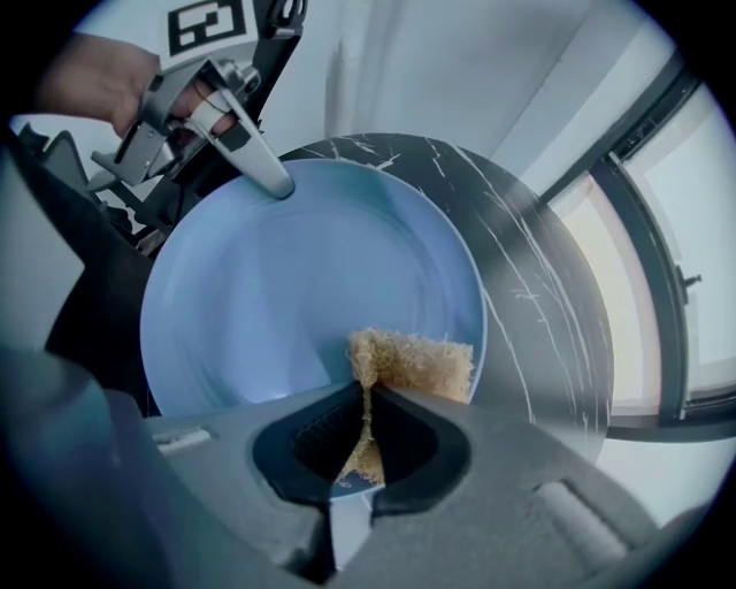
camera range to the tan sponge at <413, 359> (inches): 4.1
depth to the surface at <296, 400> (inches): 2.9
closer to viewer the surface at <344, 176> vs the surface at <506, 163>: surface at <344, 176>
the surface at <431, 330> camera range (inches): 5.1
distance from camera to the surface at <452, 266> (inches): 5.4
